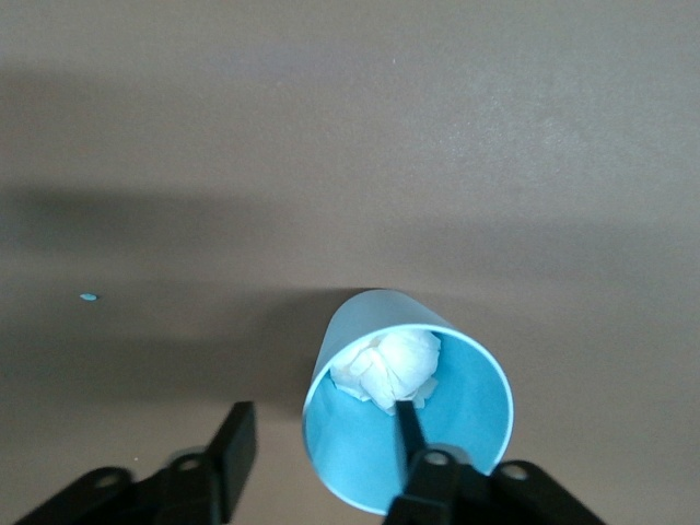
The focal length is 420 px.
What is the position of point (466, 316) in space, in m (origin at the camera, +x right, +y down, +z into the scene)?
(0.062, 0.029, 0.231)

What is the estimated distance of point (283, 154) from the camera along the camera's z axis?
0.680ft

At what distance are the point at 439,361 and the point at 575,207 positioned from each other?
10.9cm

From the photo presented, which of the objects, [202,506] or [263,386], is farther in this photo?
[263,386]

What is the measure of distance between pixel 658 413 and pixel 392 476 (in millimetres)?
188

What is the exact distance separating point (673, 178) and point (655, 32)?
0.074 m

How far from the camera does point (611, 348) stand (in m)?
0.242

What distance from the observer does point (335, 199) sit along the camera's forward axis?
21.4 centimetres

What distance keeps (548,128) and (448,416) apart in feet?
0.492

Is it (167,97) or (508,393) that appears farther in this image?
(167,97)

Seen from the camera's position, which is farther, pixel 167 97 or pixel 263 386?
pixel 263 386

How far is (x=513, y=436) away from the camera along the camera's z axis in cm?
25.0

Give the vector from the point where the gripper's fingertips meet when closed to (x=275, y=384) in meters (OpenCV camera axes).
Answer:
(-0.032, 0.006, 0.068)

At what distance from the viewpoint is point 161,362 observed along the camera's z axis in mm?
225

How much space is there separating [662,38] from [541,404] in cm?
20.2

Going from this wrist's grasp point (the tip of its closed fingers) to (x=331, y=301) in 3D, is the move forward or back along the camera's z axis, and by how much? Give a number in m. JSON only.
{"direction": "forward", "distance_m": 0.061}

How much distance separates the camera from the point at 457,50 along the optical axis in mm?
202

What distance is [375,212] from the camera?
8.51 inches

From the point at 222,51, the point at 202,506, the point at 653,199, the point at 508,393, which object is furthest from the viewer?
the point at 653,199

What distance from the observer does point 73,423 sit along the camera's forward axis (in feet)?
0.753

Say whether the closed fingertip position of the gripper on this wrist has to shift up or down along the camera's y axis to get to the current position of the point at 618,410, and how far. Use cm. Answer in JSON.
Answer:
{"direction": "down", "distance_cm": 2.8}

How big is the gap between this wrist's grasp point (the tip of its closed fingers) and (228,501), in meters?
0.050

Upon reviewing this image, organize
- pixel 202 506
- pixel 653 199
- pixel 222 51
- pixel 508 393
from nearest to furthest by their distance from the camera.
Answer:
pixel 202 506 → pixel 508 393 → pixel 222 51 → pixel 653 199

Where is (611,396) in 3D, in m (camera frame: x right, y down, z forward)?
(0.154, 0.078, 0.249)

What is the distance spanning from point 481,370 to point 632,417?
149 mm

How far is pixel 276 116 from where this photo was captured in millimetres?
203

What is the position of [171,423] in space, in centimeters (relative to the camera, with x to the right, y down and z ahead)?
(-10.1, 8.9, 23.3)
